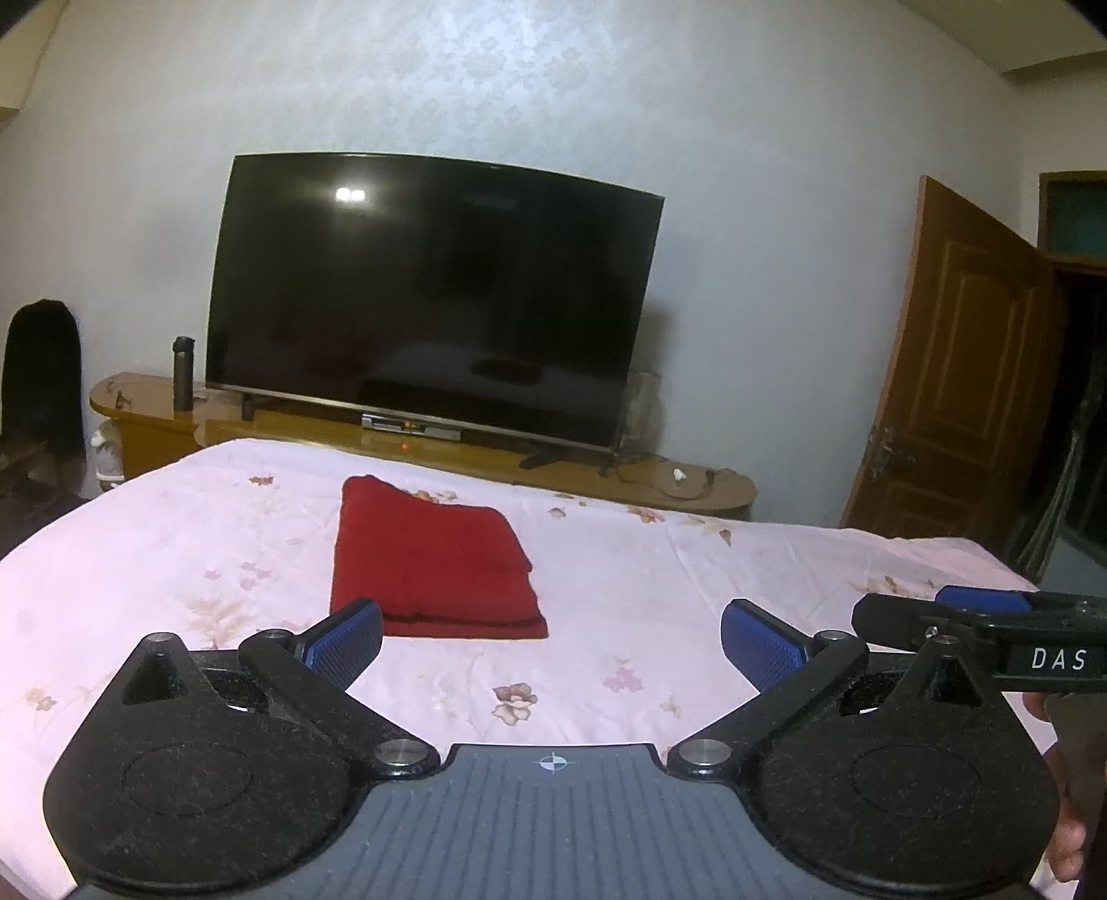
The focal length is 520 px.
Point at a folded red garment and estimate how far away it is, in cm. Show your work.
Position in the image: (433, 561)
Endpoints: (334, 551), (531, 570)
Size in pixels = sqrt((531 - 334)^2 + (570 - 551)^2) = 198 px
True size ≈ 22.3 cm
Distance = focal length * true size / size in pixels = 520 * 22.3 / 198 = 58.6 cm
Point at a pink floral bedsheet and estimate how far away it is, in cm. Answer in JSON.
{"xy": [692, 589], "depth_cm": 71.0}
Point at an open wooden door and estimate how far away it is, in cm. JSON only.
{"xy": [948, 367], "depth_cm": 142.5}
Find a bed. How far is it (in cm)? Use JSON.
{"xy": [174, 554], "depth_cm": 47.3}
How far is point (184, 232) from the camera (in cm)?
127.0
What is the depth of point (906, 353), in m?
1.42
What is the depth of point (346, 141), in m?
1.25
